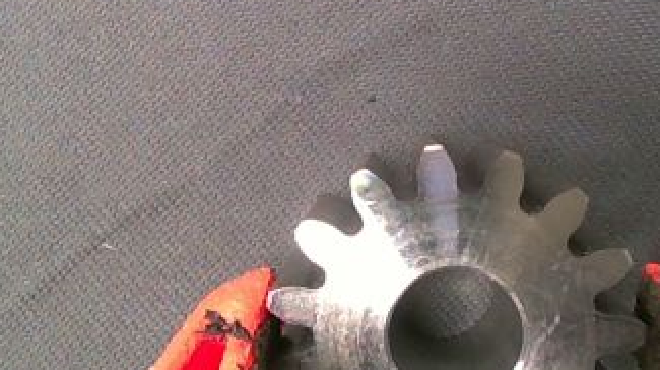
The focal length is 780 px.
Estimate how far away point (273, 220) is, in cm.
10.6
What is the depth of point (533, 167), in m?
0.105
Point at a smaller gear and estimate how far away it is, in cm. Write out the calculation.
Location: (451, 354)
Edge pixels: (285, 352), (611, 314)
Apparent span = sqrt((611 - 285)^2 + (352 - 314)^2) = 328 px
True span ≈ 3.6 cm
Distance = focal length * true span / apparent span = 780 * 3.6 / 328 = 8.6 cm
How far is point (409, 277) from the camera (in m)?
0.083
